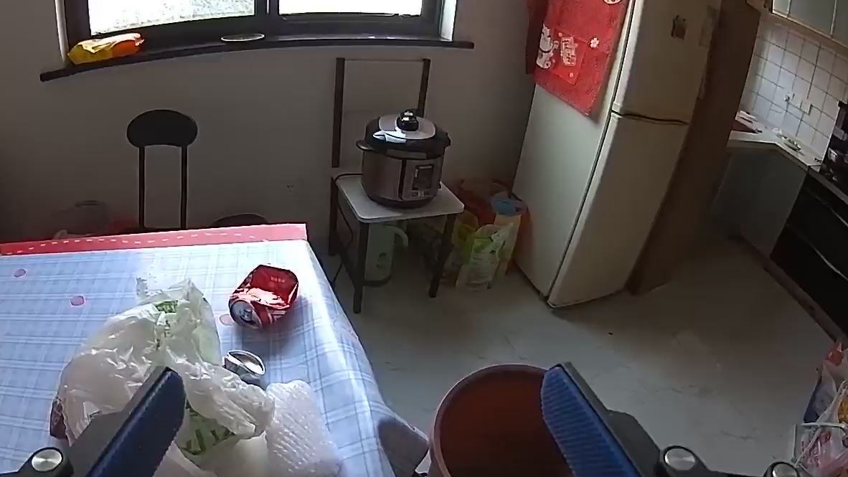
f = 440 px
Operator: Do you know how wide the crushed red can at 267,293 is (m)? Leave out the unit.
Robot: 0.106
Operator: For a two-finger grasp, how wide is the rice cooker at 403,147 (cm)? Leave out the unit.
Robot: 26.3
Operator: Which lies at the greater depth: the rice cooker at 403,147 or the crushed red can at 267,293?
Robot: rice cooker
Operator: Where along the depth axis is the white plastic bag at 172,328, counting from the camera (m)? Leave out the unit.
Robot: 0.356
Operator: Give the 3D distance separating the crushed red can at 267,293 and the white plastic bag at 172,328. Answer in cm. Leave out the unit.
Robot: 26.8
